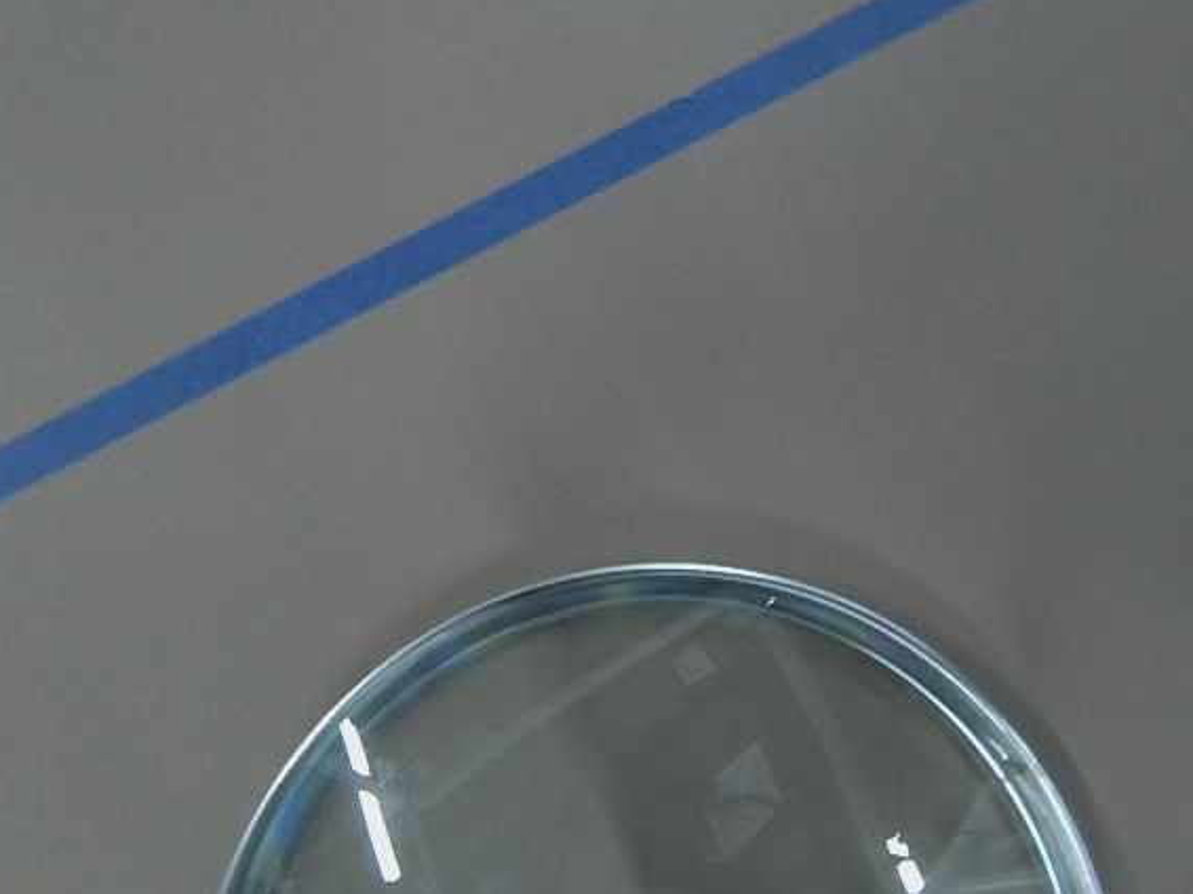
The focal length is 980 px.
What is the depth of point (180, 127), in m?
0.20
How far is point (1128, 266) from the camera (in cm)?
21.0
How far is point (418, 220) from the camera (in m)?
0.21
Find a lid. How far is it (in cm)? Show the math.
Position in the image: (648, 766)
Edges: (285, 768), (1040, 768)
Size in pixels = 1040 - 285 = 755 px
Physical size ≈ 15.3 cm
Depth = focal length * physical size / size in pixels = 980 * 15.3 / 755 = 19.9 cm
